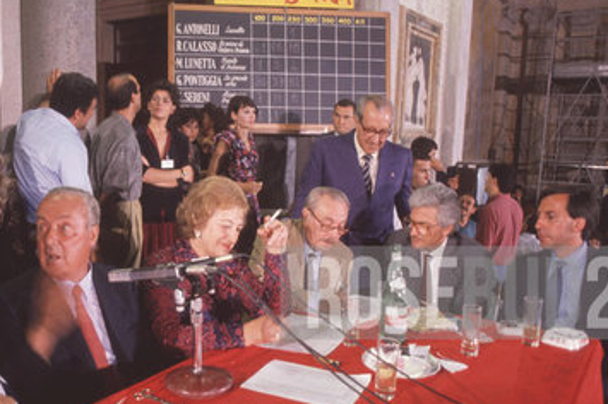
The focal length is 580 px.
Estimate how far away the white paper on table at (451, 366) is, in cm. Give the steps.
Opposite edges: (437, 360), (467, 367)
True span across the line of sight ≈ 9.9 cm
Span in pixels = sqrt((467 - 437)^2 + (367 - 360)^2) = 31 px
Distance = focal length * true span / span in pixels = 580 * 9.9 / 31 = 185.2 cm
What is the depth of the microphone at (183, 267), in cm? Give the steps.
Opposite edges: (107, 274), (243, 256)
True span across the line of sight ≈ 35.7 cm
Span in pixels = sqrt((243 - 107)^2 + (274 - 256)^2) = 137 px
Distance = focal length * true span / span in pixels = 580 * 35.7 / 137 = 151.1 cm
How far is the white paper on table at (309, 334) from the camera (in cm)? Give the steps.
Opposite edges: (260, 347), (343, 335)
True span across the line of sight ≈ 30.0 cm
Span in pixels = sqrt((343 - 260)^2 + (347 - 335)^2) = 84 px
Distance = focal length * true span / span in pixels = 580 * 30.0 / 84 = 207.1 cm
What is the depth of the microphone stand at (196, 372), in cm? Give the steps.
Opposite edges: (193, 294), (228, 390)
True span across the line of sight ≈ 28.3 cm
Span in pixels = sqrt((228 - 193)^2 + (390 - 294)^2) = 102 px
Distance = focal length * true span / span in pixels = 580 * 28.3 / 102 = 160.9 cm
